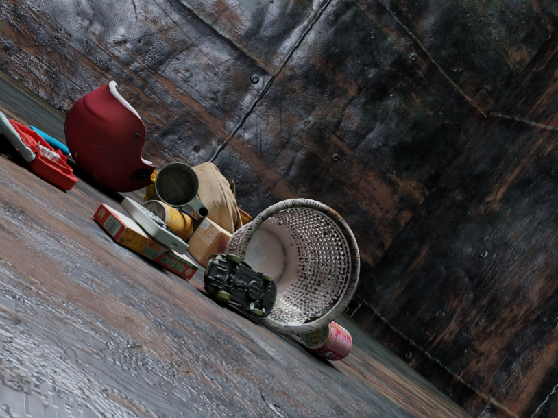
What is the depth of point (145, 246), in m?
0.89
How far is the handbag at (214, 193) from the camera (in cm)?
137.9
